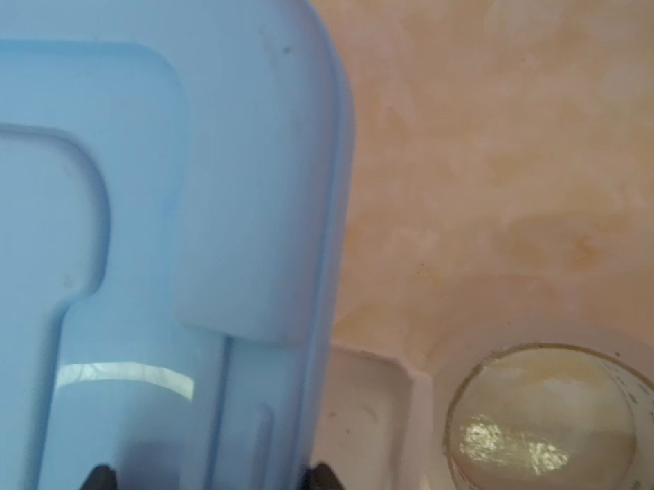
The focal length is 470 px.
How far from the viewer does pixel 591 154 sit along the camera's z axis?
0.826 feet

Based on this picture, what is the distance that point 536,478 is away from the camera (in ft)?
0.82

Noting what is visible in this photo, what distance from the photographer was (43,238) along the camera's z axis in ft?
0.32

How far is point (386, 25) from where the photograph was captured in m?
0.27

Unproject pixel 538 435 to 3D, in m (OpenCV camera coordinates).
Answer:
(0.092, 0.081, 0.250)

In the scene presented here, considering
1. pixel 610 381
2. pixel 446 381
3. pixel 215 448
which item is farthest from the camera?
pixel 610 381

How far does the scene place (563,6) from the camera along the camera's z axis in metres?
0.26

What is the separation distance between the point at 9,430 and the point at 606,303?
0.25m

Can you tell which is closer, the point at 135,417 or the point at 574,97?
the point at 135,417

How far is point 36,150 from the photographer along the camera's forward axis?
9.7 cm

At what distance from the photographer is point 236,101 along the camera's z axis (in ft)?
0.29

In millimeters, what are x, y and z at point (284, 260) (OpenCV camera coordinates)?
(-9, 3, 89)

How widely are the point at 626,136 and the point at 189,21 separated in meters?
0.23

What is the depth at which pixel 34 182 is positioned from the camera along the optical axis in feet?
0.32

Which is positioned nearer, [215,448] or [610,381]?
[215,448]

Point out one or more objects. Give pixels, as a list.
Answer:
- clear tape roll [583, 457]

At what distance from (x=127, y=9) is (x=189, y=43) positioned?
1.7cm

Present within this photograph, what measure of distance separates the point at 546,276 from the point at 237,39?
206mm
